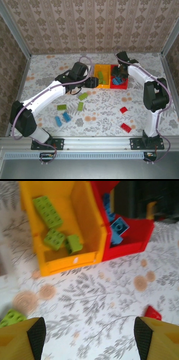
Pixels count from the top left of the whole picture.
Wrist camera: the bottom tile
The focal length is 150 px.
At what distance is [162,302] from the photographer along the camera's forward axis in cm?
37.3

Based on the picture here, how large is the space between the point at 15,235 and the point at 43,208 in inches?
2.90

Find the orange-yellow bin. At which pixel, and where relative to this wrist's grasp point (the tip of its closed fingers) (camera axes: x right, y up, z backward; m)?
(67,265), offset (-0.039, 0.044, -0.165)

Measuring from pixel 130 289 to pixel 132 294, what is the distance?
11 mm

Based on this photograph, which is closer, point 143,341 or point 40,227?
point 143,341

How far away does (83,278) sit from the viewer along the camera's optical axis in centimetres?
30.4

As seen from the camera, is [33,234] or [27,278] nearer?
[33,234]

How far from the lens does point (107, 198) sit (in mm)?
334

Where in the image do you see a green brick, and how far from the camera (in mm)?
(11, 317), 224 mm

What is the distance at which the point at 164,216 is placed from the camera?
19.2 centimetres

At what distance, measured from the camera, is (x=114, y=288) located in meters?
0.326

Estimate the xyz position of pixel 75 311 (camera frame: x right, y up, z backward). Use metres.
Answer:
(-0.027, -0.080, -0.283)

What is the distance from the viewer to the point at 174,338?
70mm

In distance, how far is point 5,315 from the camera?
0.237 m

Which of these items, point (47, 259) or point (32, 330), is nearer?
point (32, 330)

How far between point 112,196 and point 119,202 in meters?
0.020

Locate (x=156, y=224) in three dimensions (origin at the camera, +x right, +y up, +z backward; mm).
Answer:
(193, 133, -422)

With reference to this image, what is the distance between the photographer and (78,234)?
31.7cm

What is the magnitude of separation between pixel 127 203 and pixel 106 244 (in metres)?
0.086
